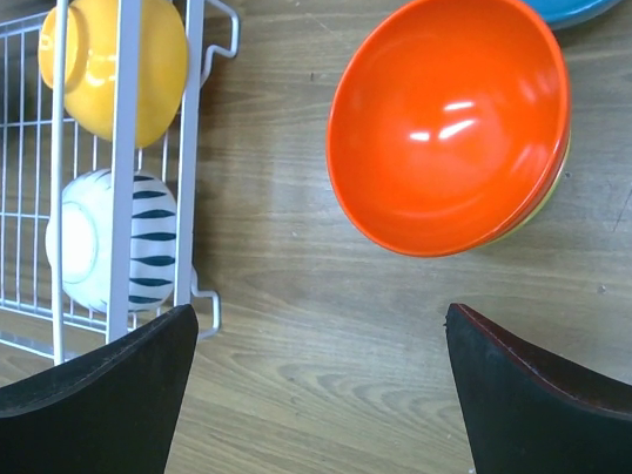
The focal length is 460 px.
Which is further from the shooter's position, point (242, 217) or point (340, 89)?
point (242, 217)

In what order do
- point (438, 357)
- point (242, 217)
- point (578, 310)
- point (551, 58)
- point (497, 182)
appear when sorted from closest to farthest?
point (551, 58) < point (497, 182) < point (578, 310) < point (438, 357) < point (242, 217)

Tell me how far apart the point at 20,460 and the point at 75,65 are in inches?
11.29

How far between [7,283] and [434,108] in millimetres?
532

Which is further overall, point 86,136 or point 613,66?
point 86,136

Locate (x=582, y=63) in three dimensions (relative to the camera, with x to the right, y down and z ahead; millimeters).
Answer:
(149, -97, 253)

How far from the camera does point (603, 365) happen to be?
0.25 meters

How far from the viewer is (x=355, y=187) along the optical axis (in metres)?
0.23

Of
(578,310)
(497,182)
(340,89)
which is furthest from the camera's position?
(578,310)

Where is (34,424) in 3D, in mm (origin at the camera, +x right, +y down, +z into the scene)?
(-44, 29, 73)

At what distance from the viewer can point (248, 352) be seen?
37.0 cm

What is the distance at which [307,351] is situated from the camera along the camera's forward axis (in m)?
0.34

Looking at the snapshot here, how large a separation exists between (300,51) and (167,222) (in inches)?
6.19

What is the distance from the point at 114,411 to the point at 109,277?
205mm

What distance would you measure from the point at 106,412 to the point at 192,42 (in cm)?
29.0

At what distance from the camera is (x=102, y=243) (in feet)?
1.01

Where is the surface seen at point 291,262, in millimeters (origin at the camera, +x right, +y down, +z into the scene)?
(-18, 19, 349)

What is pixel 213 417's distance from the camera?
1.278 feet

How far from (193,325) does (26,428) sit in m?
0.08

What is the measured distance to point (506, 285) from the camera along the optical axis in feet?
0.90

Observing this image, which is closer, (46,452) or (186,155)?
(46,452)

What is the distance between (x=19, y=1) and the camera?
0.52 meters

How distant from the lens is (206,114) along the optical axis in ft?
1.27
